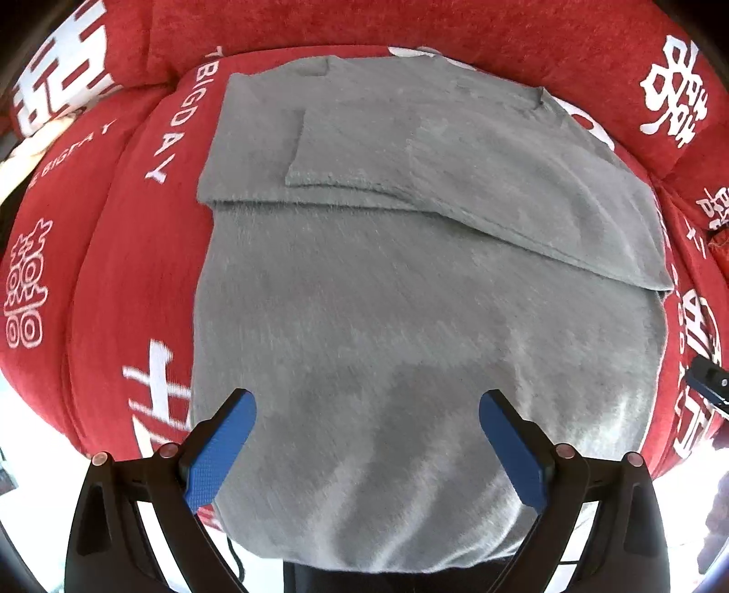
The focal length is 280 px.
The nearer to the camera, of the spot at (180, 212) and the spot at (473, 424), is the spot at (473, 424).
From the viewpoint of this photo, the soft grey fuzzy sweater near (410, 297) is 16 centimeters away.
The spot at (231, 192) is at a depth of 16 centimeters.
